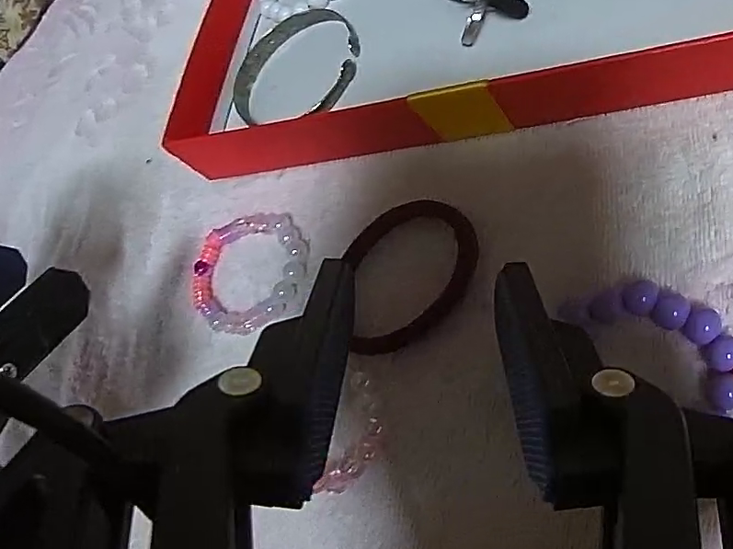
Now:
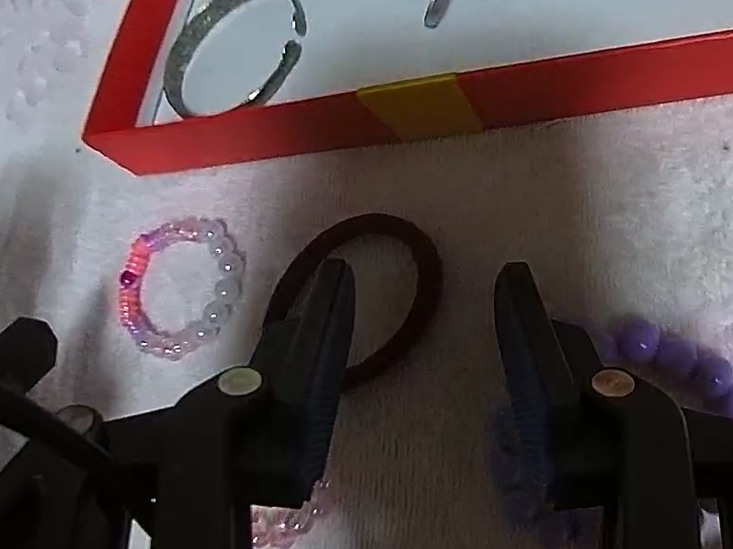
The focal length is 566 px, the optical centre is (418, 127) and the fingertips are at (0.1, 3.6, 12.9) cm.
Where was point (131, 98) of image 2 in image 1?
[203, 112]
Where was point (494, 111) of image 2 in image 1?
[521, 113]
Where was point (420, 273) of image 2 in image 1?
[460, 246]
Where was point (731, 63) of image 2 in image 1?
[722, 65]
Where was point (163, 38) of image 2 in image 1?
[230, 59]
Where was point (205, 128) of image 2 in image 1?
[271, 134]
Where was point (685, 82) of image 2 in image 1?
[682, 82]
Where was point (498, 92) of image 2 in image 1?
[525, 96]
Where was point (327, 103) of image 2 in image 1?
[379, 108]
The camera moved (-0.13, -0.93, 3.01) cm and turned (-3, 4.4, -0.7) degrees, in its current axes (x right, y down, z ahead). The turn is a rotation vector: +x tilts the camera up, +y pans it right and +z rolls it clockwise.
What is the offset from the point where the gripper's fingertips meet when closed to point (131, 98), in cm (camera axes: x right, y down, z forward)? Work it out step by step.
Same point in image 1: (203, 112)
Lens distortion: too large to triangulate
Depth ≈ 20.2 cm
Right of the camera ≈ -11.3 cm
Down from the camera ≈ -1.1 cm
Offset = (right, down, depth) − fingertips = (-11.3, -1.1, 20.2) − (0.1, 3.6, 12.9) = (-11.4, -4.7, 7.3) cm
If I closed now, would that point be between the fingertips? no
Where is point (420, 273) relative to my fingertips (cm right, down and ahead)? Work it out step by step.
Same point in image 1: (460, 246)
Lens distortion: small
With the camera's turn undone = (460, 246) rotated by (3, -4.4, 0.7) degrees = (415, 215)
Shift in y = 215 − 273 = -58 px
Pixels from centre = 215 − 127 = 88 px
Depth = (focal length × move down − pixels from centre × move ahead) / shift = (566 × (-0.93) − 88 × 3.01) / (-58) = (-526.38 − 264.88) / (-58) = -791.26 / (-58) = 13.6 cm
Right of the camera = (x − centre x) × depth / focal length = (420 − 418) × 13.6 / 566 = 0.0 cm
Down from the camera = (y − centre y) × depth / focal length = (273 − 127) × 13.6 / 566 = 3.5 cm
Offset = (right, down, depth) − fingertips = (0.0, 3.5, 13.6) − (0.1, 3.6, 12.9) = (-0.1, -0.1, 0.7) cm
If I closed now, would that point be between the fingertips? maybe
